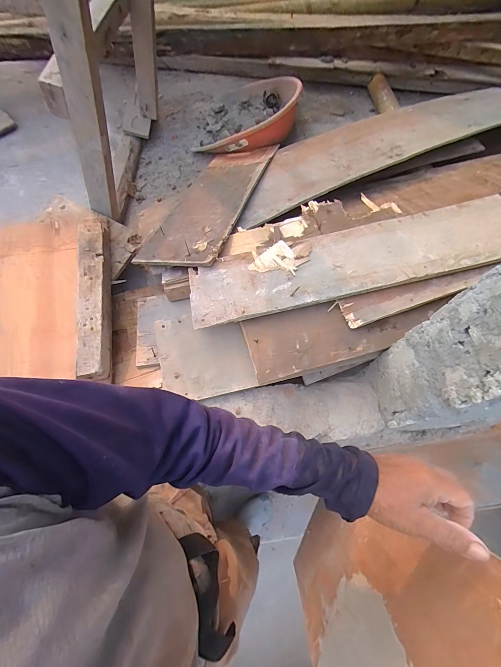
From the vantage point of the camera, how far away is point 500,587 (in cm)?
30.7

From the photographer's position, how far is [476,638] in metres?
0.307

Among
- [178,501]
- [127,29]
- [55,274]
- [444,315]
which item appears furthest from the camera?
[127,29]

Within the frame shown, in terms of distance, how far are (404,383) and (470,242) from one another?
37.4 centimetres

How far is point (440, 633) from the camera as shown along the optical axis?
13.73 inches

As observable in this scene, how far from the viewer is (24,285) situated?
0.792 meters

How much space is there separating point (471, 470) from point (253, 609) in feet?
3.821

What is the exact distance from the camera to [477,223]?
2.335 ft

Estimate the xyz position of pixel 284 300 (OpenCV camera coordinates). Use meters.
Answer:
(0.075, -0.073, 0.666)

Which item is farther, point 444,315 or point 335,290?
point 335,290

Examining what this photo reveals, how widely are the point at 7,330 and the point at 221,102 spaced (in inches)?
47.98

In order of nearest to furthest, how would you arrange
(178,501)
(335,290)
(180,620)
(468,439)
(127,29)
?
(180,620), (178,501), (335,290), (127,29), (468,439)

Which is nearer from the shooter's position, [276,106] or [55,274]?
[55,274]

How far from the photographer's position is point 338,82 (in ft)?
4.561

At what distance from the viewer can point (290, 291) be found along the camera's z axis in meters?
0.673

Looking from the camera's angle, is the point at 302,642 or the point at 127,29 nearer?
the point at 127,29

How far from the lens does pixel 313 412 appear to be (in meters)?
0.689

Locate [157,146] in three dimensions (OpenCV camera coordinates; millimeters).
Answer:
(-379, -759, 1230)

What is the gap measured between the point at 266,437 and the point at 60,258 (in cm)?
78.7

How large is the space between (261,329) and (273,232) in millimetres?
286

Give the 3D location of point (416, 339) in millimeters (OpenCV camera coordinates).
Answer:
(299, 11, 547)

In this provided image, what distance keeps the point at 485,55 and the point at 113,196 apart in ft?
5.190

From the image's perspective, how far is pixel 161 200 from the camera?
108.0 centimetres
